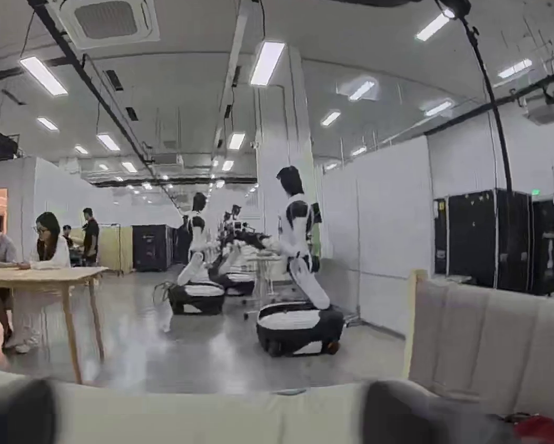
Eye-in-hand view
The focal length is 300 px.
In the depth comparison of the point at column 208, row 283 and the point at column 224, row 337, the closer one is the point at column 224, row 337.
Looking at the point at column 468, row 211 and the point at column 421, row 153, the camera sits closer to the point at column 421, row 153.
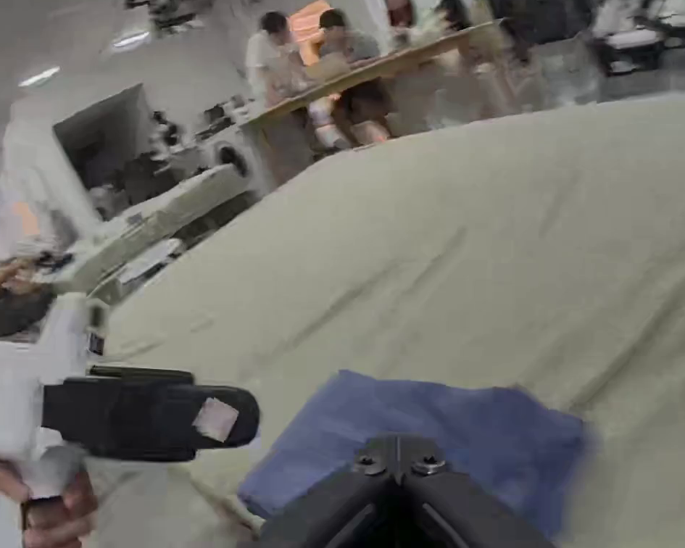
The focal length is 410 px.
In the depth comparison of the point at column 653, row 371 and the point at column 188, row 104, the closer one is the point at column 653, row 371.
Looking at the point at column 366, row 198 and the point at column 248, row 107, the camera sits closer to the point at column 366, row 198.
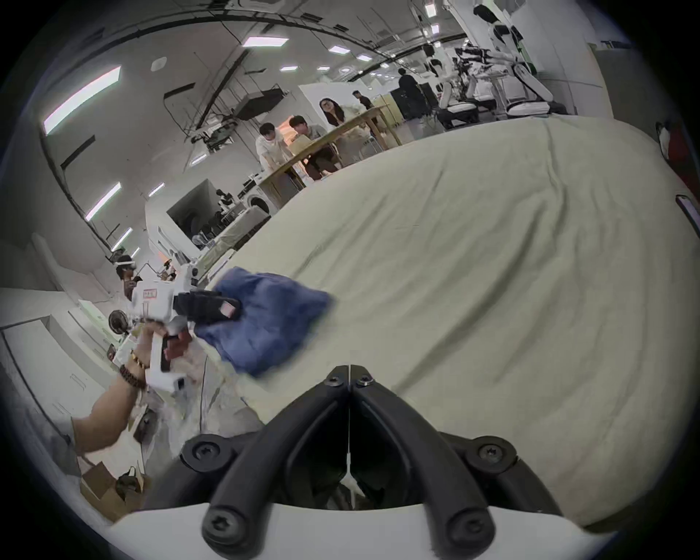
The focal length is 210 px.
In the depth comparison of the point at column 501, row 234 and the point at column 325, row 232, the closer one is the point at column 501, row 234.
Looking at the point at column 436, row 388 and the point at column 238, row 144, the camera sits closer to the point at column 436, row 388.
